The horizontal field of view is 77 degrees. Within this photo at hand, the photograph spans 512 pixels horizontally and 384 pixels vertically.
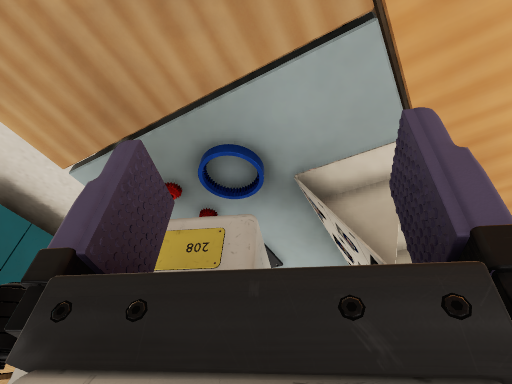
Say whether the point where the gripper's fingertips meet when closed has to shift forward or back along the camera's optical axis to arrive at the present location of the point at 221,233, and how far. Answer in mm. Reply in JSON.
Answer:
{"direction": "forward", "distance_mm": 362}

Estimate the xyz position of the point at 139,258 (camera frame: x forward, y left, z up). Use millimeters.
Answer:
(118, 42, -24)

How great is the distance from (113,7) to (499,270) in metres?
0.496

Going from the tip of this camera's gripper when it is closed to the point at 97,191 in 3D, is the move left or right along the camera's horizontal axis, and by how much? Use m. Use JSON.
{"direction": "left", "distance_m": 0.058}

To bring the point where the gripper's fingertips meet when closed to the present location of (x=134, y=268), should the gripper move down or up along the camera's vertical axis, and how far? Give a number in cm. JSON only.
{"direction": "down", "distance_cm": 3.9}

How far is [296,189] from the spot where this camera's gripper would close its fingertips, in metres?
0.524

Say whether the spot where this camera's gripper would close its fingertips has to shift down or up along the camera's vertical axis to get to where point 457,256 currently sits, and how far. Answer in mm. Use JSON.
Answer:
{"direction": "down", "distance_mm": 28}

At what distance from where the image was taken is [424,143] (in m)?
0.096

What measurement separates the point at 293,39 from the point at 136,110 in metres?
0.276

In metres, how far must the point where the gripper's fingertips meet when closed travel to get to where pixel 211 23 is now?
0.370

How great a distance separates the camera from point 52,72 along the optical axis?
494 mm

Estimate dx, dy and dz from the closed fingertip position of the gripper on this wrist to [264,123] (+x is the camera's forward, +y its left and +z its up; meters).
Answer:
(0.407, -0.009, 0.102)

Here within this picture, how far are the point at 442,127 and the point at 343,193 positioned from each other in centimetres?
55.4

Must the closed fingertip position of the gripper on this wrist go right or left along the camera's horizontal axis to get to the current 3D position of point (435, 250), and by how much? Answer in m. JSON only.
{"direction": "right", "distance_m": 0.043}

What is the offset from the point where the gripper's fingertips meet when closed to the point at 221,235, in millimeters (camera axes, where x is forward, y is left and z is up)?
(359, 58, -77)

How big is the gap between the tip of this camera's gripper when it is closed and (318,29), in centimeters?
36.5

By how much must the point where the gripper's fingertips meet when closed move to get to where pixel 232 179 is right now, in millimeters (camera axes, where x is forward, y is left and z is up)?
(509, 52, 13)

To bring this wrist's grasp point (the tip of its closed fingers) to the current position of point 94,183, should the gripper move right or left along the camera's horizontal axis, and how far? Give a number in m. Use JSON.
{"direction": "left", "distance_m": 0.061}

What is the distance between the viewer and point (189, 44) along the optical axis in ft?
1.476

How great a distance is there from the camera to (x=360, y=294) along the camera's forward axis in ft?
0.201
